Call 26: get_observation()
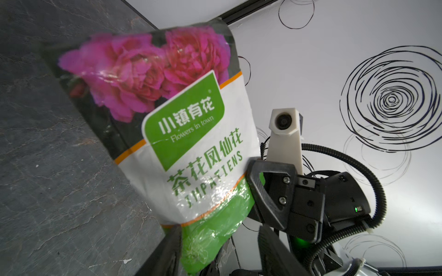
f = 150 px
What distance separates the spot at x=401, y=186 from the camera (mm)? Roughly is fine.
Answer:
528
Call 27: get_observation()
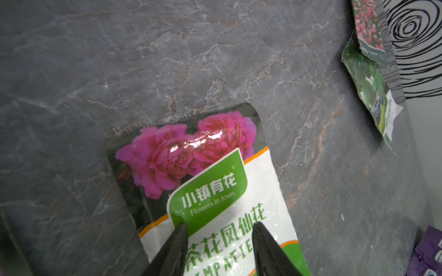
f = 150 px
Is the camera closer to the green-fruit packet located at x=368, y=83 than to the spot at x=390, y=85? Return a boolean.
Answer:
true
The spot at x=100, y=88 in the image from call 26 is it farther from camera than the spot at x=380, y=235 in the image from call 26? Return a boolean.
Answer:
false
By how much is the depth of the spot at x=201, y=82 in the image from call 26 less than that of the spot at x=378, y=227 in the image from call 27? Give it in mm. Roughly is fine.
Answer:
129
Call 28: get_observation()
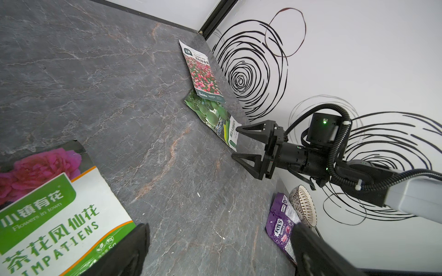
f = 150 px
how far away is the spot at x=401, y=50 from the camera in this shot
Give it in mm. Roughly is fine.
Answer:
364
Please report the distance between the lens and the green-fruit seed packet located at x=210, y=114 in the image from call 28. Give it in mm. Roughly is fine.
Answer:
400
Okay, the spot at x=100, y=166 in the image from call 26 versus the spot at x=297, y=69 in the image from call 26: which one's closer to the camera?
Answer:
spot at x=100, y=166 in the image from call 26
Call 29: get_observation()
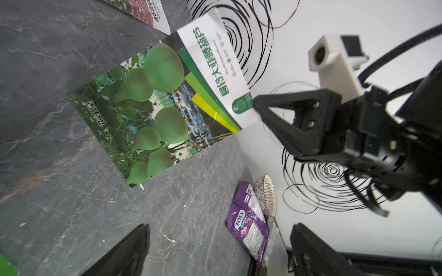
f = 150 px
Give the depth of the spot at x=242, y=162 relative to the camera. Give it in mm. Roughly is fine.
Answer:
497
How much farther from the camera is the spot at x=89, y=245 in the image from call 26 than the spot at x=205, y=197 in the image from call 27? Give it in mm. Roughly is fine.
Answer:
110
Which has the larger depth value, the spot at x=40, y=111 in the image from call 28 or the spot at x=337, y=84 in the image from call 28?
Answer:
spot at x=337, y=84 in the image from call 28
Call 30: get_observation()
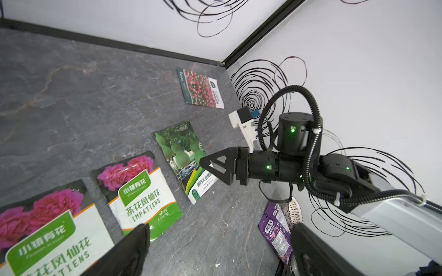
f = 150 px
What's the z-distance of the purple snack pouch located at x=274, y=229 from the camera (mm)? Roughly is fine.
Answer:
518
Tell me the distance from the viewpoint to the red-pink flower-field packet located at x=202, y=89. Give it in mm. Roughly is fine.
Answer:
519
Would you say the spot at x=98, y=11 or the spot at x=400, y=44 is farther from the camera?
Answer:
spot at x=400, y=44
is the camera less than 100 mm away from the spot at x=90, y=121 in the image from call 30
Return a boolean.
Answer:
false
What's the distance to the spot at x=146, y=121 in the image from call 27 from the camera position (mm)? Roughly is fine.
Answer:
94
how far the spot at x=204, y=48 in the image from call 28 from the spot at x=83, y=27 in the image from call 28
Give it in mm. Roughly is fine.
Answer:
337
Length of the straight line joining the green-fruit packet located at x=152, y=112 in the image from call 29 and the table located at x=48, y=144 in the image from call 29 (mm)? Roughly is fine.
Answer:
92
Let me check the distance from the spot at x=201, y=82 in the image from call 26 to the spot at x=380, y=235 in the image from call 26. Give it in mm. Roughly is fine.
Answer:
837
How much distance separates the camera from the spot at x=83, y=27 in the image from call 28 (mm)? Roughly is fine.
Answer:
250
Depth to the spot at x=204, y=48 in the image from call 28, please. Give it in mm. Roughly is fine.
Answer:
517
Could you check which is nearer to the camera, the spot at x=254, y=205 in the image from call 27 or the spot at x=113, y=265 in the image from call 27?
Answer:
spot at x=113, y=265 in the image from call 27
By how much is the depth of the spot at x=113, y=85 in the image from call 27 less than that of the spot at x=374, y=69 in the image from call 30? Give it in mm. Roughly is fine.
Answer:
374
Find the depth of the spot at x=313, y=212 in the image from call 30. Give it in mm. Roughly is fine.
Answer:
659
